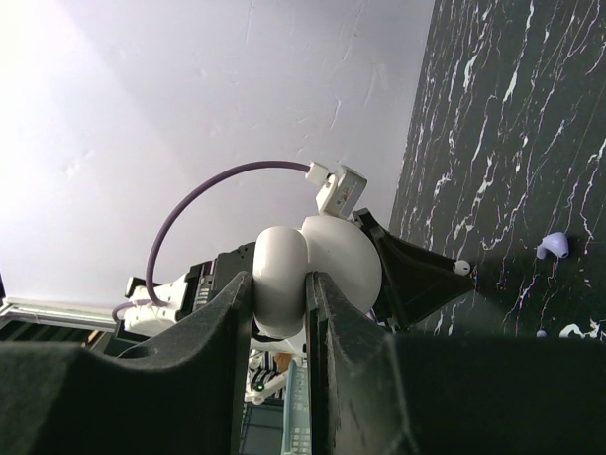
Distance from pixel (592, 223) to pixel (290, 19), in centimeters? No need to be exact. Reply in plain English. A string stretched from pixel (290, 19) to pixel (592, 223) would measure 64 centimeters.
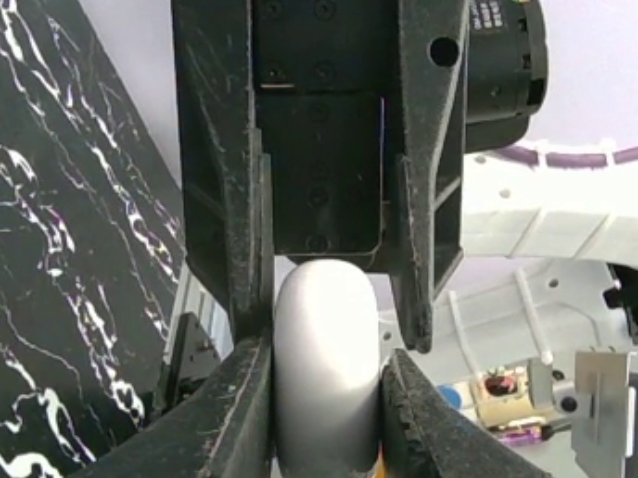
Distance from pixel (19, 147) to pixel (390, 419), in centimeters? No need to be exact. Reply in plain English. A string stretched from pixel (390, 419) to pixel (19, 147) would measure 40 centimeters.
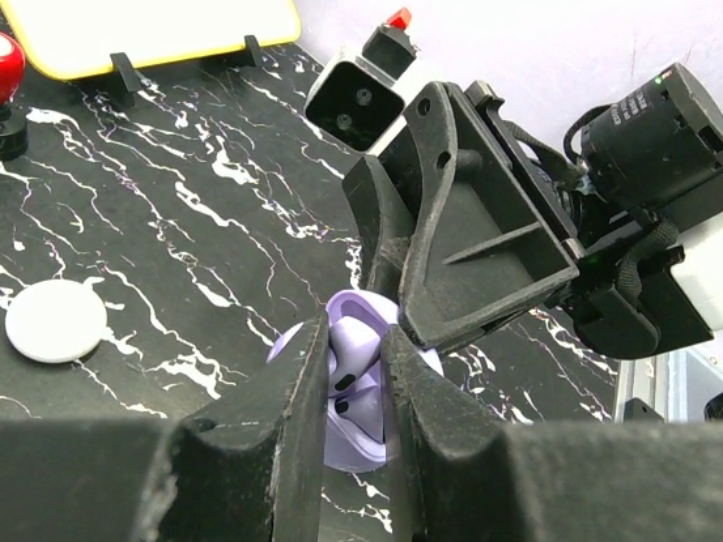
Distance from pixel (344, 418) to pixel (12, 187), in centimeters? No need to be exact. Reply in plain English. A string stretched from pixel (12, 187) to pixel (344, 418) would measure 30 centimeters.
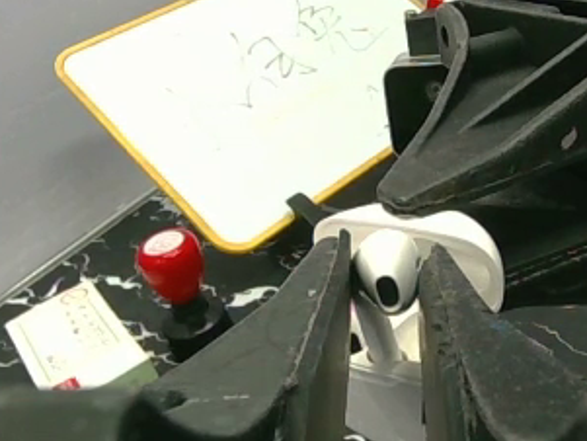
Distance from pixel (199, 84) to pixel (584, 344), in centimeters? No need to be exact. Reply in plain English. A string stretched from pixel (584, 344) to pixel (199, 84) would measure 33 centimeters.
